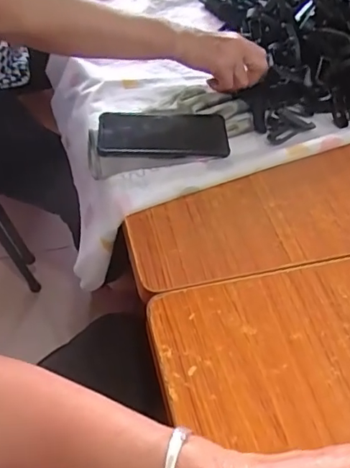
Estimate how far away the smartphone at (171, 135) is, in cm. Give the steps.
Opposite edges: (97, 135), (228, 137)
Physical size across the view ~ 16.5 cm
Size in the image = sqrt((228 - 97)**2 + (137 - 135)**2) = 131 px
Focal length ~ 510 px
Distance from the camera = focal length * physical size / size in the image = 510 * 16.5 / 131 = 64.2 cm
